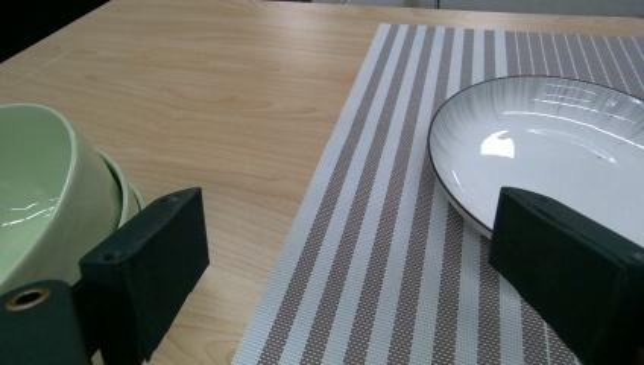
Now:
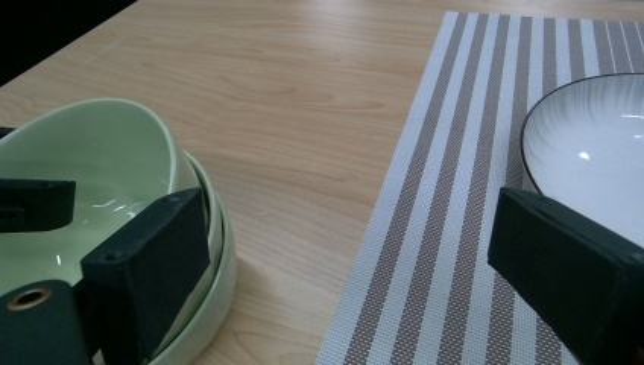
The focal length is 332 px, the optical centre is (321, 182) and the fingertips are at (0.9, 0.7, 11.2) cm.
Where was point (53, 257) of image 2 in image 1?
out of view
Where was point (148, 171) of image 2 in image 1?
[57, 174]
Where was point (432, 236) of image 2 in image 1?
[351, 230]
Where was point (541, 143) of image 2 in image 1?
[450, 138]
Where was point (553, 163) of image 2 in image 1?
[460, 155]
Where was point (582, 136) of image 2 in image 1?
[487, 130]
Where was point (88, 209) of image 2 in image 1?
[8, 212]
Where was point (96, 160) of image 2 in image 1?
[16, 166]
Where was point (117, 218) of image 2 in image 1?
[39, 220]
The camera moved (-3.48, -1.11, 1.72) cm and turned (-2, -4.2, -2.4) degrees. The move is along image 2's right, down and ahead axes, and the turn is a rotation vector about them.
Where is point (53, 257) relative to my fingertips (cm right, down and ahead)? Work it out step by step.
Same point in image 1: out of view, so can't triangulate
Estimated depth ≈ 17.9 cm
Right of the camera ≈ -14.6 cm
Down from the camera ≈ 4.1 cm
From the fingertips = (right, down, depth) - fingertips = (-14.6, 4.1, 17.9) - (0.9, 0.7, 11.2) = (-15.5, 3.4, 6.7) cm
Would closing now pinch that exact spot? no
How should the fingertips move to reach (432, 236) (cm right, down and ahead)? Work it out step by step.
Same point in image 1: (351, 230)
Lens distortion: small
Without the rotation = (351, 230) rotated by (2, 4.2, 2.4) degrees = (374, 220)
Parallax in x = 374 - 432 = -58 px
Pixels from centre = 374 - 321 = 53 px
Depth = (focal length * move right - pixels from centre * move ahead) / parallax = (332 * (-3.48) - 53 * 1.72) / (-58) = (-1155.36 - 91.16) / (-58) = -1246.52 / (-58) = 21.5 cm
Right of the camera = (x - centre x) * depth / focal length = (432 - 321) * 21.5 / 332 = 7.2 cm
Down from the camera = (y - centre y) * depth / focal length = (236 - 182) * 21.5 / 332 = 3.5 cm
From the fingertips = (right, down, depth) - fingertips = (7.2, 3.5, 21.5) - (0.9, 0.7, 11.2) = (6.3, 2.8, 10.3) cm
Would closing now pinch that exact spot? no
